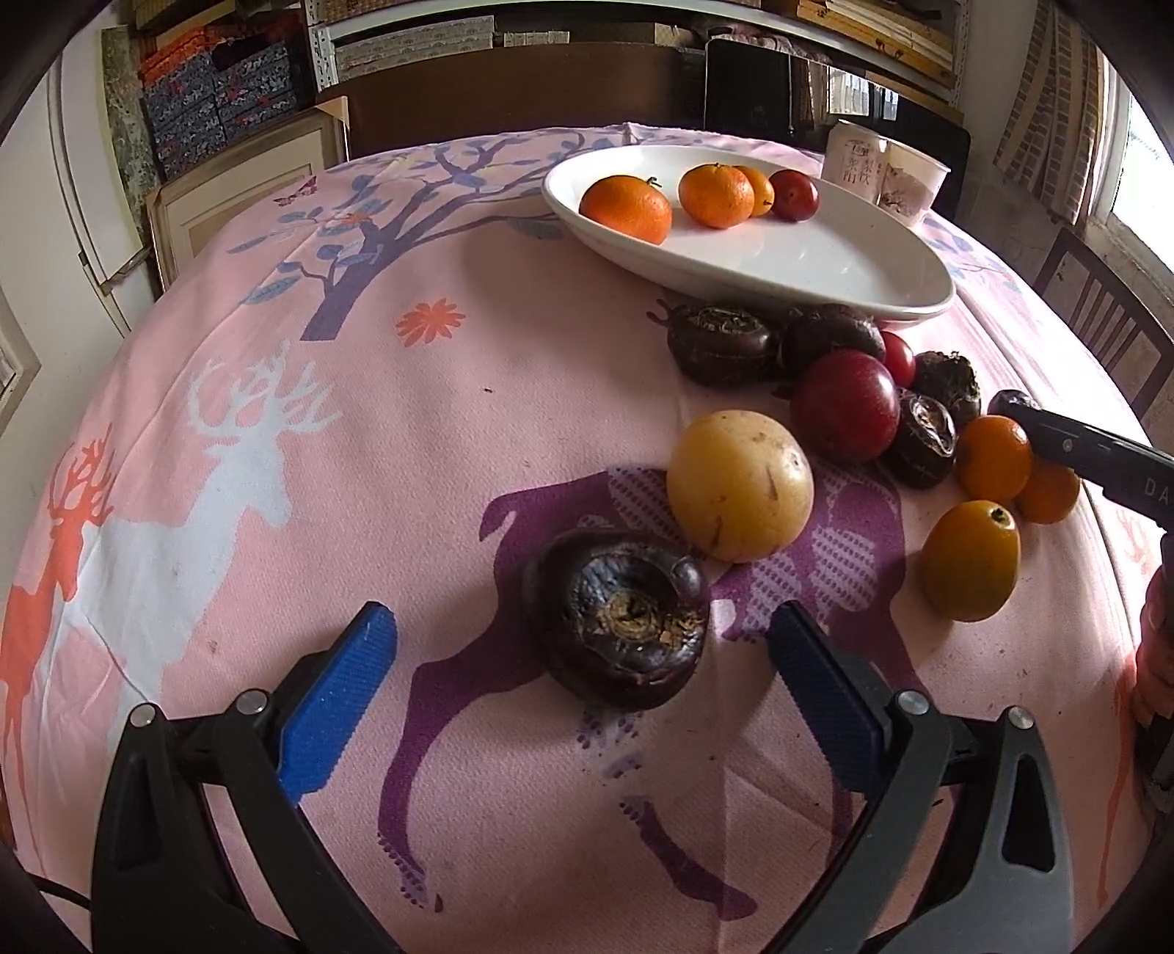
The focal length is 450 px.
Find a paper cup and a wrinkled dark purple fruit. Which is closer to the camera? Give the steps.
Paper cup: at (907, 183), depth ≈ 28.1 cm
Wrinkled dark purple fruit: at (617, 607), depth ≈ 9.7 cm
Compare the depths: 9.7 < 28.1
Answer: wrinkled dark purple fruit
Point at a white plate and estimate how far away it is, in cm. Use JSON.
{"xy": [858, 256], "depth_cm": 23.6}
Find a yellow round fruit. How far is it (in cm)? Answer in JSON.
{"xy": [739, 475], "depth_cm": 10.4}
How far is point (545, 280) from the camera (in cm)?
20.5
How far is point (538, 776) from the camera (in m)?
0.090
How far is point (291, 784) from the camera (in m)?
0.052
